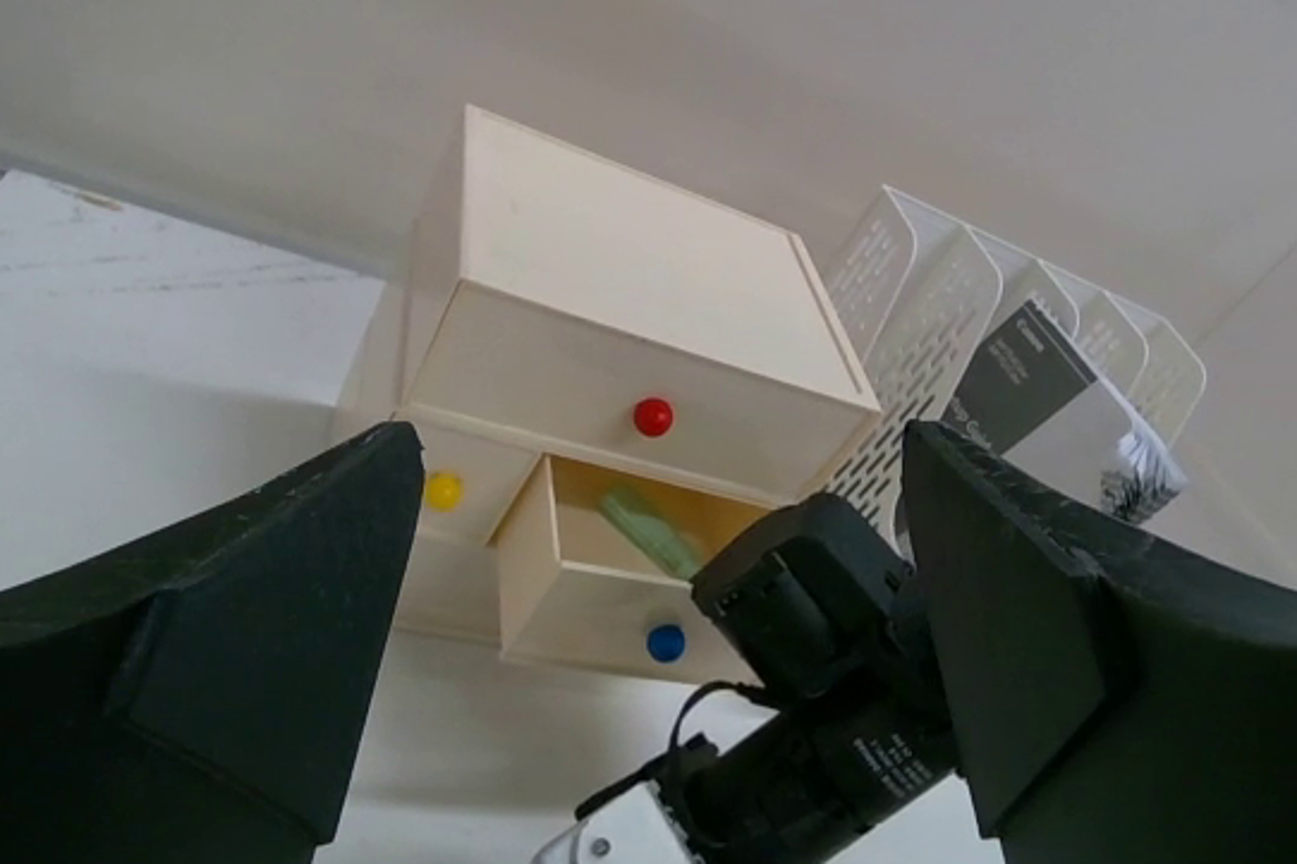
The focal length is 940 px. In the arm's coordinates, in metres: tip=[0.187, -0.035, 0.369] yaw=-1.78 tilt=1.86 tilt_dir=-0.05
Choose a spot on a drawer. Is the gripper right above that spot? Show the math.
Drawer: at (475, 475)
Going straight down, the gripper lands: below the picture
Error right in the picture ≈ 0.011 m
Error up in the picture ≈ 0.238 m
Picture right, in the arm's axes = (cos(yaw), sin(yaw)) = (cos(-1.78), sin(-1.78)) = (-0.208, -0.978)
Picture up, in the arm's axes = (-sin(yaw), cos(yaw)) = (0.978, -0.208)
Move = error right × picture right + error up × picture up = 0.011 × (-0.208, -0.978) + 0.238 × (0.978, -0.208) = (0.230, -0.060) m
Goal = tip + move = (0.187, -0.035) + (0.230, -0.060) = (0.417, -0.095) m
Distance to move = √(0.230² + (-0.060)²) = 0.238 m
Lined up (within 0.02 m)? 0.238 ≥ 0.02, so no
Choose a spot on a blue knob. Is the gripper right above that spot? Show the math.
Blue knob: at (666, 642)
Going straight down, the gripper lands: below the picture
Error right in the picture ≈ 0.124 m
Error up in the picture ≈ 0.189 m
Picture right, in the arm's axes = (cos(yaw), sin(yaw)) = (cos(-1.78), sin(-1.78)) = (-0.208, -0.978)
Picture up, in the arm's axes = (-sin(yaw), cos(yaw)) = (0.978, -0.208)
Move = error right × picture right + error up × picture up = 0.124 × (-0.208, -0.978) + 0.189 × (0.978, -0.208) = (0.159, -0.161) m
Goal = tip + move = (0.187, -0.035) + (0.159, -0.161) = (0.346, -0.196) m
Distance to move = √(0.159² + (-0.161)²) = 0.226 m
Lined up (within 0.02 m)? 0.226 ≥ 0.02, so no
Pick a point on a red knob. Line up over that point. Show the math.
Red knob: at (654, 415)
Going straight down, the gripper lands: below the picture
Error right in the picture ≈ 0.073 m
Error up in the picture ≈ 0.242 m
Picture right, in the arm's axes = (cos(yaw), sin(yaw)) = (cos(-1.78), sin(-1.78)) = (-0.208, -0.978)
Picture up, in the arm's axes = (-sin(yaw), cos(yaw)) = (0.978, -0.208)
Move = error right × picture right + error up × picture up = 0.073 × (-0.208, -0.978) + 0.242 × (0.978, -0.208) = (0.221, -0.122) m
Goal = tip + move = (0.187, -0.035) + (0.221, -0.122) = (0.408, -0.157) m
Distance to move = √(0.221² + (-0.122)²) = 0.252 m
Lined up before the move (within 0.02 m)? 0.252 ≥ 0.02, so no
